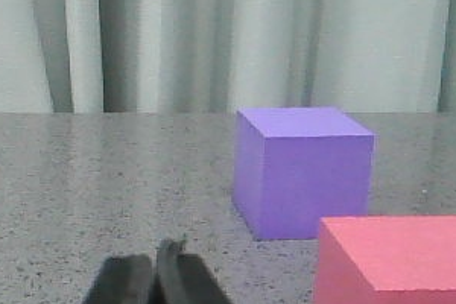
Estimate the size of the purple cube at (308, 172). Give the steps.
Actual span ≈ 7.9 cm
Endpoints: (234, 172), (370, 172)
Apparent span = 370 - 234 = 136 px
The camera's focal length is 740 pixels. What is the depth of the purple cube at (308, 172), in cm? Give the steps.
Distance = focal length × actual span / apparent span = 740 × 7.9 / 136 = 43.0 cm
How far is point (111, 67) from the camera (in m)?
0.670
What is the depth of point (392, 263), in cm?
25.1
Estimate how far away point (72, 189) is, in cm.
47.3
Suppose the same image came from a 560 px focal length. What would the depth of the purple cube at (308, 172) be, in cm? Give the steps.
Distance = focal length × actual span / apparent span = 560 × 7.9 / 136 = 32.5 cm
